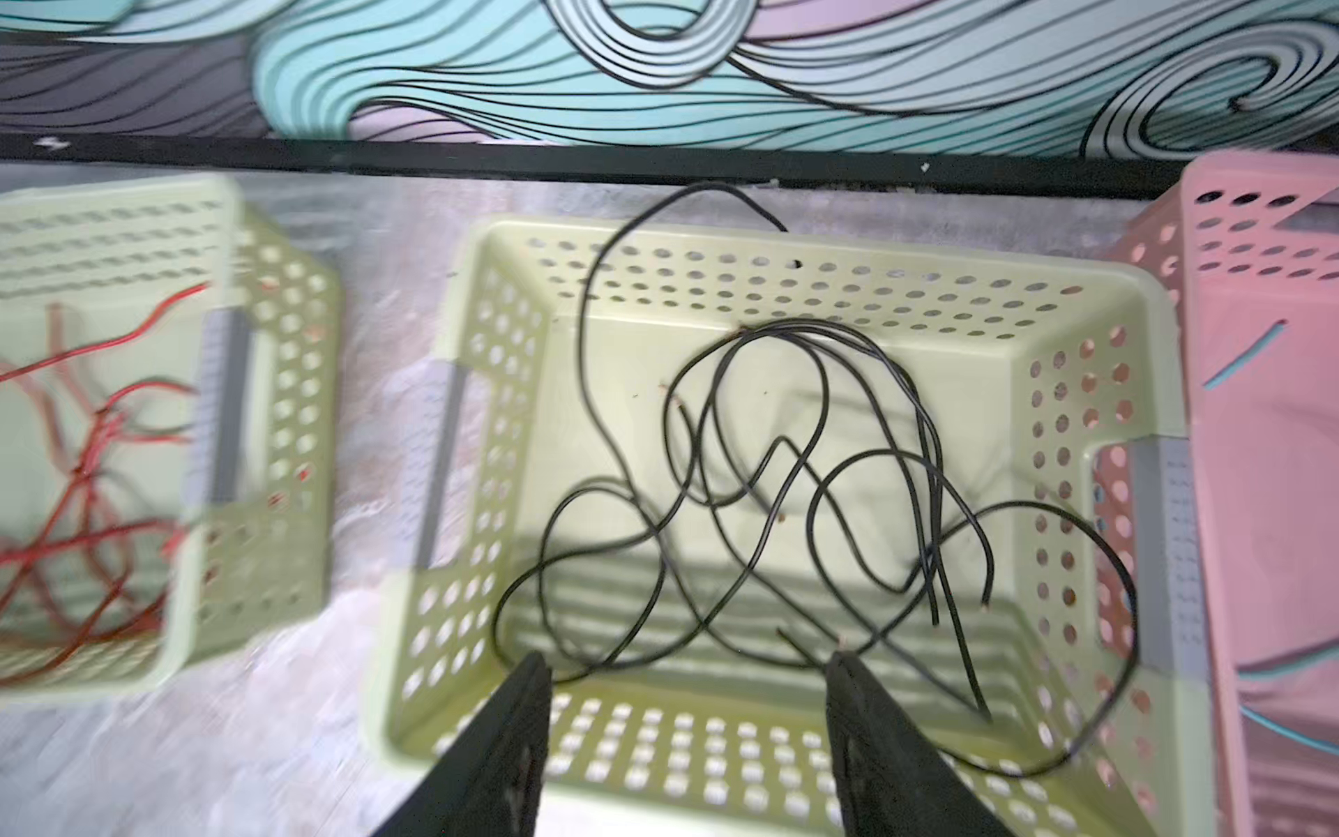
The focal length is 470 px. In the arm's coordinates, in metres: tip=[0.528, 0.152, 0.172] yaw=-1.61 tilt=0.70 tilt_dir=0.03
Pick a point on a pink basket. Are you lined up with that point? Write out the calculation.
Pink basket: at (1243, 425)
Going straight down, the gripper lands at: (698, 587)
Gap right in the image ≈ 0.293 m
Gap up in the image ≈ 0.078 m
Image right, in the arm's axes = (cos(yaw), sin(yaw)) = (cos(-1.61), sin(-1.61)) = (-0.039, -0.999)
Image up, in the arm's axes = (-sin(yaw), cos(yaw)) = (0.999, -0.039)
Move = gap right × image right + gap up × image up = 0.293 × (-0.039, -0.999) + 0.078 × (0.999, -0.039) = (0.066, -0.296) m
Target = tip + move = (0.528, 0.152) + (0.066, -0.296) = (0.594, -0.144) m
Length of the move = √(0.066² + (-0.296)²) = 0.303 m
Lined up (within 0.02 m)? 0.303 ≥ 0.02, so no
